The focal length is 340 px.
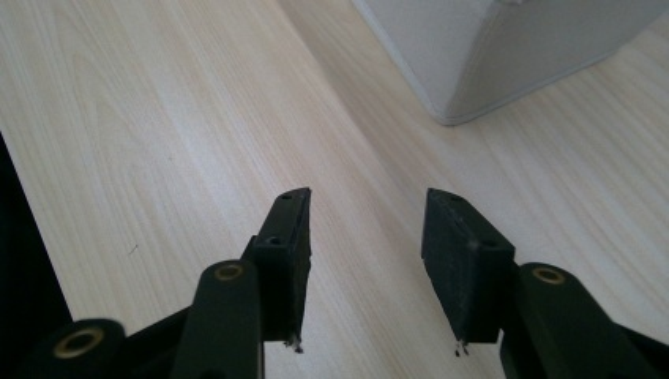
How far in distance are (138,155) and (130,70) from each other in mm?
59

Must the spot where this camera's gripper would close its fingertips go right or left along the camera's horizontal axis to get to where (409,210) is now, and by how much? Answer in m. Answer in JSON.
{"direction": "right", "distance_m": 0.032}

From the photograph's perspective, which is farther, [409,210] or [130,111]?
[130,111]

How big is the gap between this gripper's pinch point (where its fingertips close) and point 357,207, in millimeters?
76

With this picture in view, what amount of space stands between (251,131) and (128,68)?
98 mm

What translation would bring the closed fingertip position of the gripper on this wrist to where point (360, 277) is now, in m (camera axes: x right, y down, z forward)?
(0.005, 0.040, 0.069)

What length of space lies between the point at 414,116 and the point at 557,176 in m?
0.080

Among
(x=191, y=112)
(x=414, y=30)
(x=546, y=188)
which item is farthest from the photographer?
(x=191, y=112)

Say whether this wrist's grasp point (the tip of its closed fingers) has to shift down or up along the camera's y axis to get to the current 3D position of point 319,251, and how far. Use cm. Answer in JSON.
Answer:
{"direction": "down", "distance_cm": 2.7}

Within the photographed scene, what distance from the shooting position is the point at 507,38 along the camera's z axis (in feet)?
0.378

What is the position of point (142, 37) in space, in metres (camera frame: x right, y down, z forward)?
(-0.126, -0.100, 0.225)

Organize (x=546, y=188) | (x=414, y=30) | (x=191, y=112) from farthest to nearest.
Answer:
(x=191, y=112) → (x=546, y=188) → (x=414, y=30)

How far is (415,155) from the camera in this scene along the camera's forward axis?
18.8 cm

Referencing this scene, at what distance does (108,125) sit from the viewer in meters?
0.217

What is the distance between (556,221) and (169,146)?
0.723ft

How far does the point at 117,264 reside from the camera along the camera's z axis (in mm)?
200

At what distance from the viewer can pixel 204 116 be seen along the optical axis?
209 millimetres

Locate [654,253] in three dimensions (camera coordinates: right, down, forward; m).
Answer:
(0.155, 0.031, 0.165)

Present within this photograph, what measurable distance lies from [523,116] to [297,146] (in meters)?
0.125

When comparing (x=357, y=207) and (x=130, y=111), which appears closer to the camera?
(x=357, y=207)

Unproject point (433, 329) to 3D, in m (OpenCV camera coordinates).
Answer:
(0.050, 0.070, 0.172)

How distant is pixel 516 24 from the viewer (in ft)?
0.356

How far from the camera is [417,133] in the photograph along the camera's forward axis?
0.624ft

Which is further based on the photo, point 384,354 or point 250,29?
point 250,29

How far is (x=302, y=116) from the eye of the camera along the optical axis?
0.659ft

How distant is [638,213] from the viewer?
16.9 cm

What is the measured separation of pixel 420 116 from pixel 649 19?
10.6 centimetres
